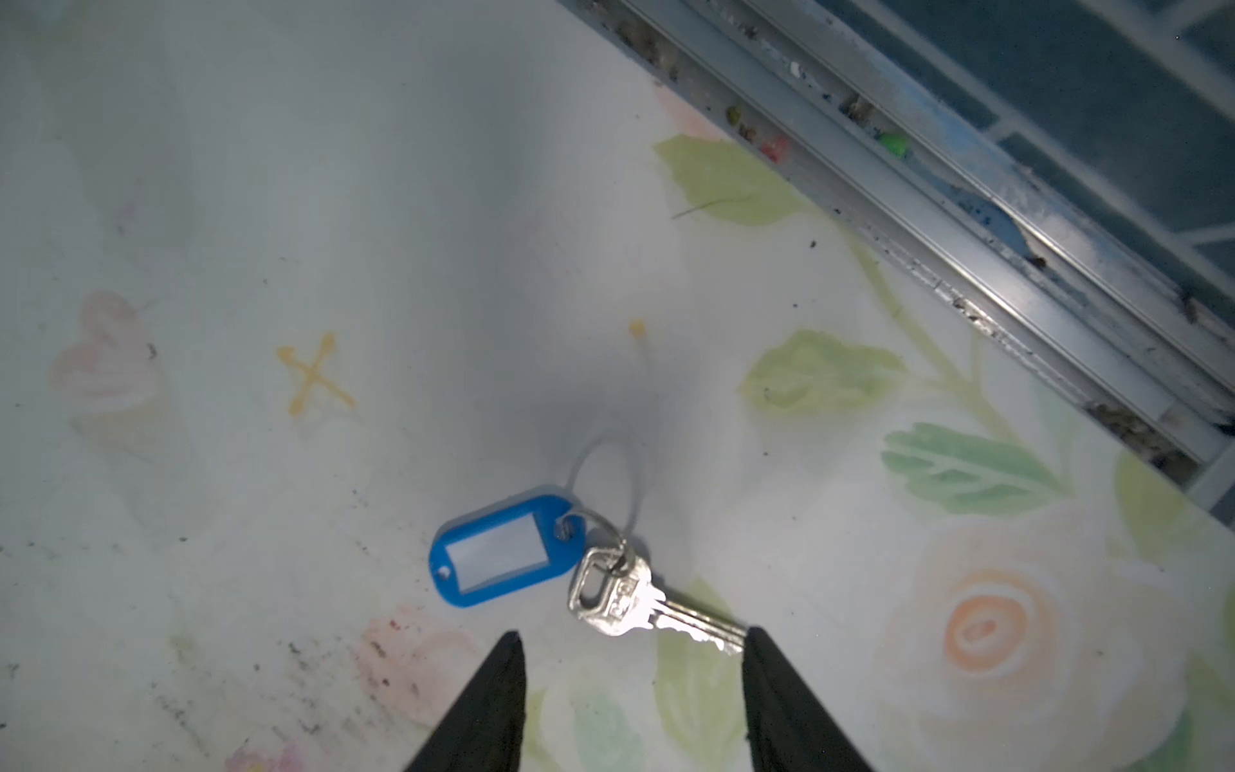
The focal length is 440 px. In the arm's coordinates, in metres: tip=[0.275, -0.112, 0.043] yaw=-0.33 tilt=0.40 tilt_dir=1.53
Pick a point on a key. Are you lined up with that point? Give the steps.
Key: pixel (641, 609)
Spot straight below the gripper: (636, 581)
Gap right in the picture ~ 0.001 m
Gap up in the picture ~ -0.008 m
Picture right, in the arm's axes = (cos(yaw), sin(yaw)) = (cos(-0.33), sin(-0.33)) = (0.946, -0.324)
Picture up, in the arm's axes = (-sin(yaw), cos(yaw)) = (0.324, 0.946)
Move = gap right * picture right + gap up * picture up = 0.001 * (0.946, -0.324) + (-0.008) * (0.324, 0.946) = (-0.002, -0.008) m
New position = tip + move = (0.275, -0.112) + (-0.002, -0.008) = (0.273, -0.120) m
Distance to move = sqrt((-0.002)**2 + (-0.008)**2) = 0.008 m
Lined up (within 0.02 m)? 0.008 < 0.02, so yes
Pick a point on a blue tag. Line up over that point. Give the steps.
Blue tag: pixel (503, 551)
Spot straight below the gripper: (636, 581)
Gap right in the picture ~ -0.039 m
Gap up in the picture ~ 0.007 m
Picture right, in the arm's axes = (cos(yaw), sin(yaw)) = (cos(-0.33), sin(-0.33)) = (0.946, -0.324)
Picture up, in the arm's axes = (-sin(yaw), cos(yaw)) = (0.324, 0.946)
Move = gap right * picture right + gap up * picture up = -0.039 * (0.946, -0.324) + 0.007 * (0.324, 0.946) = (-0.035, 0.019) m
New position = tip + move = (0.275, -0.112) + (-0.035, 0.019) = (0.240, -0.093) m
Distance to move = sqrt((-0.035)**2 + 0.019**2) = 0.040 m
Lined up already (within 0.02 m)? 0.040 >= 0.02, so no
